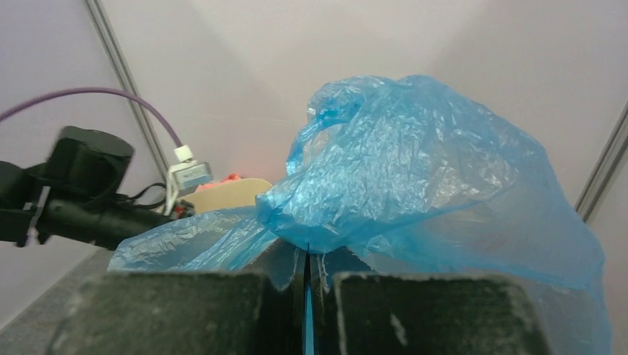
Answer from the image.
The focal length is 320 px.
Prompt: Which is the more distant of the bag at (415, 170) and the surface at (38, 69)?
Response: surface at (38, 69)

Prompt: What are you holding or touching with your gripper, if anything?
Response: I'm holding a thin, crinkled blue plastic bag.

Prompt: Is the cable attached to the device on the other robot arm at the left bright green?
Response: No, that cable is purple.

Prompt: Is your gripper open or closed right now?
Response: My gripper is closed, with its fingers close together.

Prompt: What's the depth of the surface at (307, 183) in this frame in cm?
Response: 8.7

